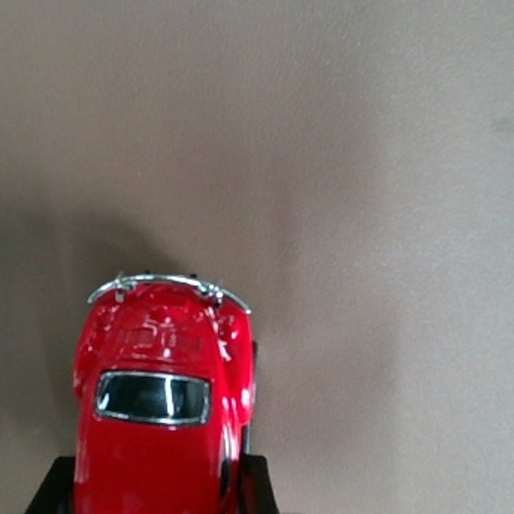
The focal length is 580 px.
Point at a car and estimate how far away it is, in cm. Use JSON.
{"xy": [165, 389], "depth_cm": 12.5}
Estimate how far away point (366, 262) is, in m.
0.141
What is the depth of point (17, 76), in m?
0.143
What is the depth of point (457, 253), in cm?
13.7
